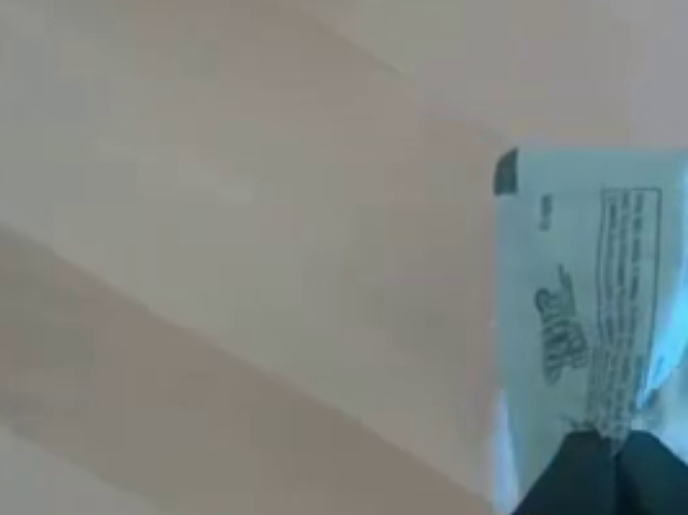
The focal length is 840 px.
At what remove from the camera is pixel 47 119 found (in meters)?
0.25

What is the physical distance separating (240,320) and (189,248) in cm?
2.5

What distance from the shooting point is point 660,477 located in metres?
0.08

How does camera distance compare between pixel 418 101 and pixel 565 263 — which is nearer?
pixel 565 263

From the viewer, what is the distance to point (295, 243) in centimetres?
24.7

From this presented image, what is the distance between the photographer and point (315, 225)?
0.25 m

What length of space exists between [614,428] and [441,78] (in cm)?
16.4

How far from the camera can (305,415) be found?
0.24 metres

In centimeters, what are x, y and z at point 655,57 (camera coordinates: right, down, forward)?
(9.3, -6.0, 24.3)

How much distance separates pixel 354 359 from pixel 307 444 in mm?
28

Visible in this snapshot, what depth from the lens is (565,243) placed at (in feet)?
0.38

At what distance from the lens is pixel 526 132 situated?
0.801 ft

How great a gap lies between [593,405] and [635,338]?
0.035 feet

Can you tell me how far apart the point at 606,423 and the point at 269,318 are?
0.502 ft

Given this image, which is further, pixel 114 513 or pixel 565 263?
pixel 114 513

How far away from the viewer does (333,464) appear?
24.2 cm

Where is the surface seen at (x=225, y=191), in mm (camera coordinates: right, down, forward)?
(-32, -18, 249)

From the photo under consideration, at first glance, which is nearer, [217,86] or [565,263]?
[565,263]

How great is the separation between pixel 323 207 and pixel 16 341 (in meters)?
0.09

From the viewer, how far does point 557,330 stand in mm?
113

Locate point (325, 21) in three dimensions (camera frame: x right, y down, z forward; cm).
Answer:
(-0.4, -6.7, 25.0)
